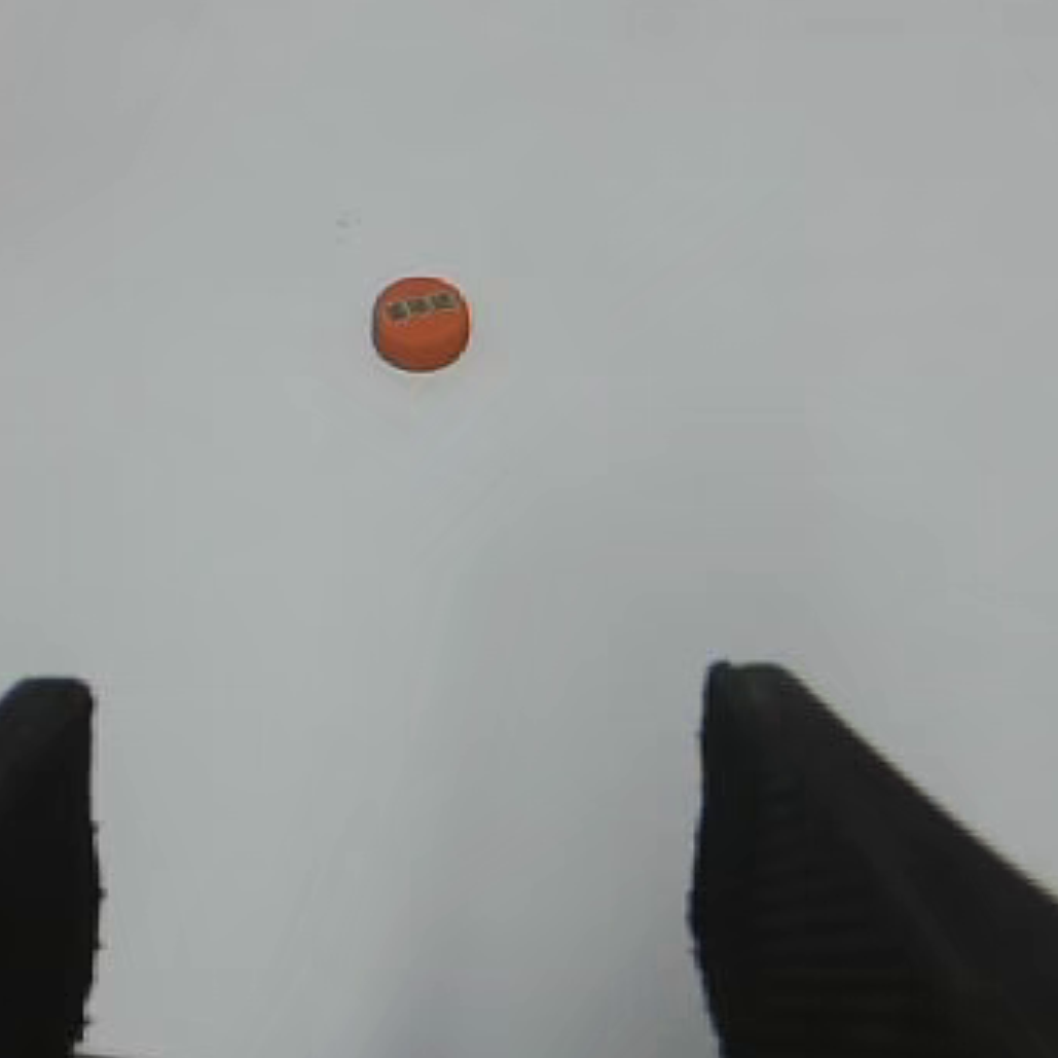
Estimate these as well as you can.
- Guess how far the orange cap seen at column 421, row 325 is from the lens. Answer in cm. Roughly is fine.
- 44cm
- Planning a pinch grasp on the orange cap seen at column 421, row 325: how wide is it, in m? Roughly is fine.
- 0.03m
